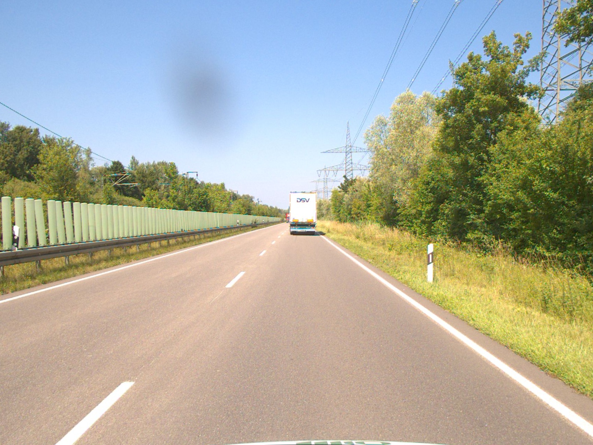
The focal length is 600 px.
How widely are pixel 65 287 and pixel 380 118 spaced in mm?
34015

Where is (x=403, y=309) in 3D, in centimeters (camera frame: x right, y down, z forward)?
(188, 146, 1052)

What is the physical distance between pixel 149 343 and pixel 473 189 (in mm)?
20546

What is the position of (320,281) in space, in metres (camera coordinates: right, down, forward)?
(0.61, 1.42, 15.09)

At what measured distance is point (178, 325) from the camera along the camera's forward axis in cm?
876

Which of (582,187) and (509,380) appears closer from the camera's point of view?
(509,380)

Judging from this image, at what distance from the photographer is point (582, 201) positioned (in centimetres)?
1768

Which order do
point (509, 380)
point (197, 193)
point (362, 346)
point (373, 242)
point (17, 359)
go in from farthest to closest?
point (197, 193), point (373, 242), point (362, 346), point (17, 359), point (509, 380)

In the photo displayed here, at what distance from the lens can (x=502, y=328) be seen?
8.18 m

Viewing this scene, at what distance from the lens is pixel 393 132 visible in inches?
1736

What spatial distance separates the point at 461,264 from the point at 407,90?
30.7 metres

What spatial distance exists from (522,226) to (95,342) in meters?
16.8

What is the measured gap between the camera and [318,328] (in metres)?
8.55

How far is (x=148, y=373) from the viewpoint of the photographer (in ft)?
19.6

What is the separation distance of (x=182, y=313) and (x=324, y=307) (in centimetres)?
247

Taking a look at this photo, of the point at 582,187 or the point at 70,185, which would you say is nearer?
the point at 582,187

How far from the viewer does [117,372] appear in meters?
6.07

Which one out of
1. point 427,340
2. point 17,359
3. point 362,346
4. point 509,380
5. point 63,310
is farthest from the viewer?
point 63,310

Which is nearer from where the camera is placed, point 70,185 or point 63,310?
point 63,310

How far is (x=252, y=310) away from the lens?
10.3 meters

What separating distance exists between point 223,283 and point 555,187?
992 cm

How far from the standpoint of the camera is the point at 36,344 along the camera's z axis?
7.52 m

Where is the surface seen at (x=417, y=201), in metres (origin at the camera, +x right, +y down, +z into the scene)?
(7.66, -1.23, 37.80)
